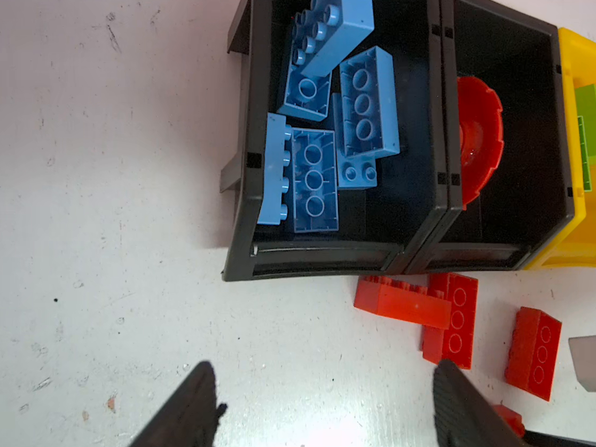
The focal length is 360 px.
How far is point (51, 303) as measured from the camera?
0.208m

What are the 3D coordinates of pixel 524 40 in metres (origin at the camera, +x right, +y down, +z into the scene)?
(0.181, -0.137, 0.261)

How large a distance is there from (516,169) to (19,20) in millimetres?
357

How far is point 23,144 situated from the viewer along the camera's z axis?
0.668ft

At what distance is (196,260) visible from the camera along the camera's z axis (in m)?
0.233

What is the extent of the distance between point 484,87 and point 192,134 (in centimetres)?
20.3

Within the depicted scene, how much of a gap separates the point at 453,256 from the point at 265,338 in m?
0.143

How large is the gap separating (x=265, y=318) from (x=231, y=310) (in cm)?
2.3

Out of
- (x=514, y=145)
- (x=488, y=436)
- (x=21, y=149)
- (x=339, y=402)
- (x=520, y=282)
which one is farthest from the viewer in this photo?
(x=520, y=282)

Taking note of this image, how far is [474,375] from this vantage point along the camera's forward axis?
0.308 meters

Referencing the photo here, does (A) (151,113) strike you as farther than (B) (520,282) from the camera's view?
No

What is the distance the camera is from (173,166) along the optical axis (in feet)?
0.751

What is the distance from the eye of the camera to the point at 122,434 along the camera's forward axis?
218 millimetres

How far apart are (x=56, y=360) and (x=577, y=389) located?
437 mm

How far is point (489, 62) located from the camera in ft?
0.963

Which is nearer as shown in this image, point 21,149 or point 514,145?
point 21,149

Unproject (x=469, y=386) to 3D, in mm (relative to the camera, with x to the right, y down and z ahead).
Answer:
(39, 34, 84)

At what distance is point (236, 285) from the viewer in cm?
24.1

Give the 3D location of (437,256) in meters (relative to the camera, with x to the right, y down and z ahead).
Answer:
(0.100, 0.021, 0.253)

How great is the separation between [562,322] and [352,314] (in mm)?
240

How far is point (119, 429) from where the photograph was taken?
8.59 inches

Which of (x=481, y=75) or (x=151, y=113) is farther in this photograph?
(x=481, y=75)

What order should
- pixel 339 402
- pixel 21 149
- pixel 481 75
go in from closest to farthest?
pixel 21 149
pixel 339 402
pixel 481 75
